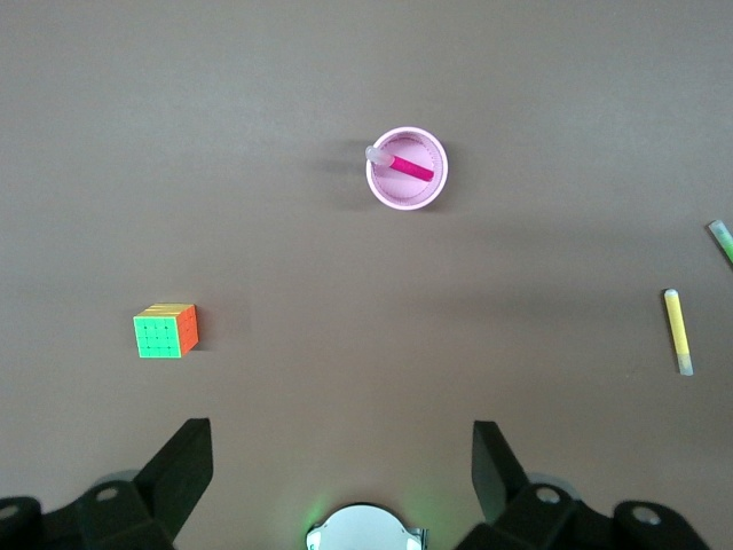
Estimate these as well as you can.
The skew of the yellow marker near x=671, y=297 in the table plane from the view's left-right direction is 71°.
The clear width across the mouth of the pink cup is 8.1 cm.
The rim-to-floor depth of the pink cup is 9.1 cm.
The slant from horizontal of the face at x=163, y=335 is 1°.
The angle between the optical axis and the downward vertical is 14°.
